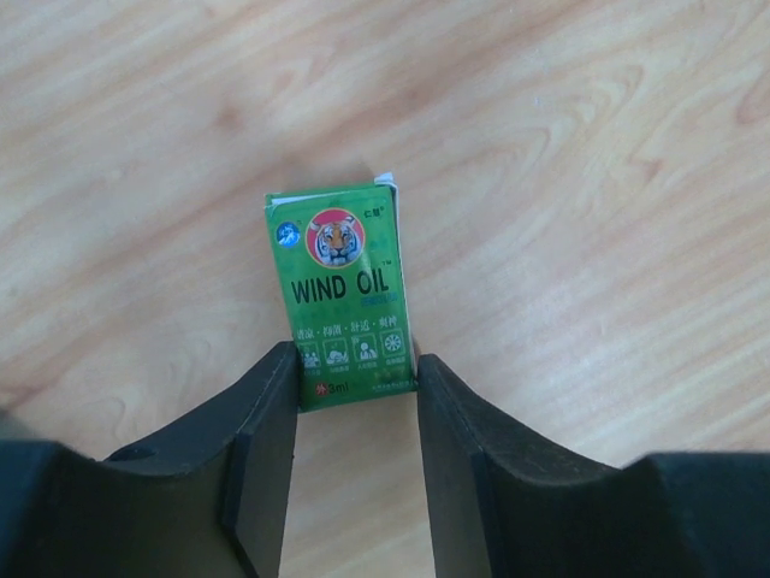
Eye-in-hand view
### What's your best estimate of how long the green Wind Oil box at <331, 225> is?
6 cm

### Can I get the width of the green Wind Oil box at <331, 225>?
3 cm

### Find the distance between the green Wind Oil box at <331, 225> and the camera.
13 cm

